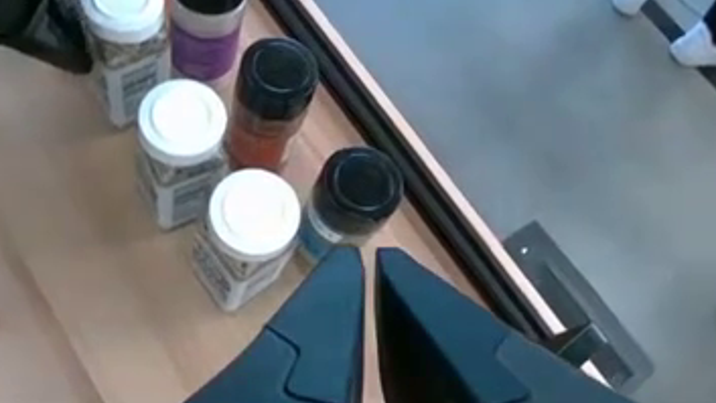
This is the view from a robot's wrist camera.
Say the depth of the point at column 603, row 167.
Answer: 159 cm.
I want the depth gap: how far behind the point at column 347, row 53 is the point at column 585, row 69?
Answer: 116 cm.
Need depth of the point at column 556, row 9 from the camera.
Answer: 177 cm.
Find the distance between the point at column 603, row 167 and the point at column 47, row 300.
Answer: 144 cm.
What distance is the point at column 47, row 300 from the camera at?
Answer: 38 cm.
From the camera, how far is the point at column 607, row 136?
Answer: 164 cm.
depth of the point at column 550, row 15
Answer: 176 cm.
